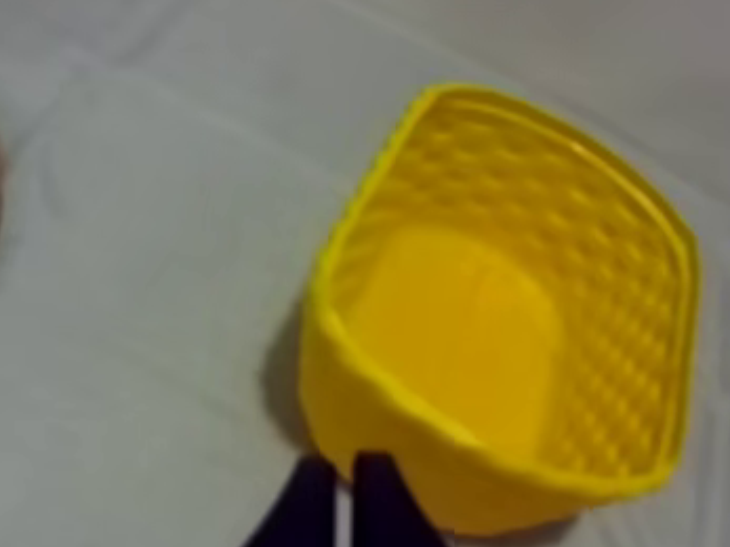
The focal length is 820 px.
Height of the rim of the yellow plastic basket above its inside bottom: 103 millimeters
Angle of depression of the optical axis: 50°
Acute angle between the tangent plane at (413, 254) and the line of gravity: 85°
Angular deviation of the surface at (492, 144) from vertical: 6°
